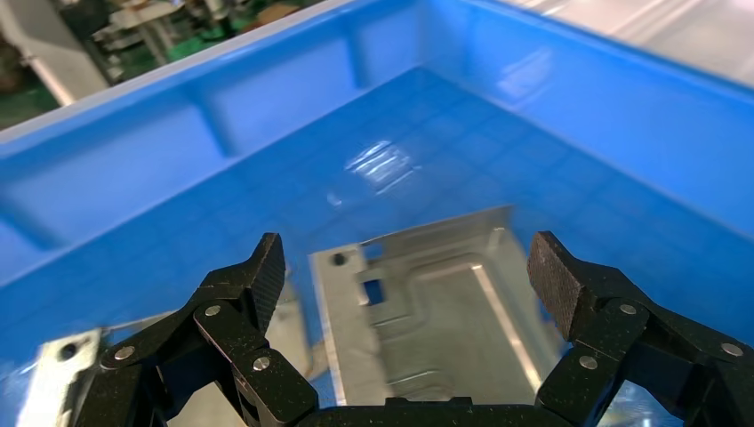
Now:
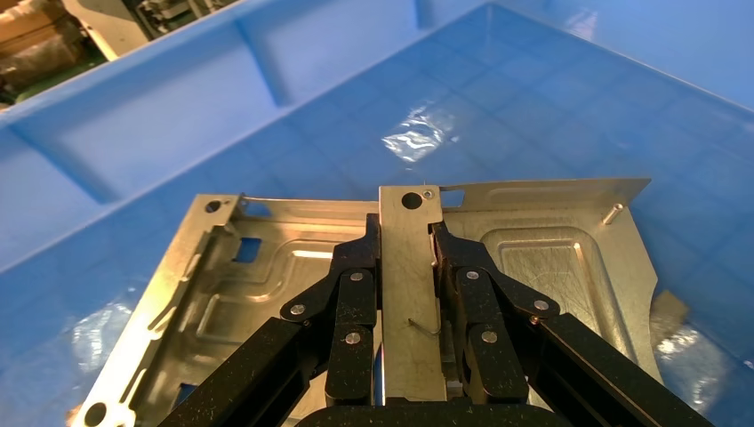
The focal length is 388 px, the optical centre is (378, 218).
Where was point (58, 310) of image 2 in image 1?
out of view
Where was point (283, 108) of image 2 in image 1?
[230, 158]
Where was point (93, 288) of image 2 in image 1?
[32, 335]
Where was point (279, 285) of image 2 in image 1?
hidden
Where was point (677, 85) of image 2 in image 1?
[569, 145]
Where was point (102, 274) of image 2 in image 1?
[42, 321]
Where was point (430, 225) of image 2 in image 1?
[355, 275]
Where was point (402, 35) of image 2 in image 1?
[341, 93]
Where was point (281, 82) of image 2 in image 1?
[228, 135]
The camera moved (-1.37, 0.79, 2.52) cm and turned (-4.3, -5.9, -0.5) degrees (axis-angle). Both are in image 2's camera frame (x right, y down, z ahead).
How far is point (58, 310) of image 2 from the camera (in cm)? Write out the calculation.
Same point in image 1: out of view, so can't triangulate
Depth by eye ≈ 19.4 cm
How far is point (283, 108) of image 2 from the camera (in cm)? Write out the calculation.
Same point in image 1: (230, 158)
Lens distortion: small
With the camera's turn undone = (230, 158) rotated by (4.3, 5.9, 0.5) degrees = (273, 129)
Shift in y = 129 - 108 = 21 px
Pixels from centre = 129 - 218 = -89 px
Depth = (focal length × move down - pixels from centre × move ahead) / shift = (388 × 0.79 - (-89) × 2.52) / 21 = (306.52 - (-224.28)) / 21 = 530.8 / 21 = 25.3 cm
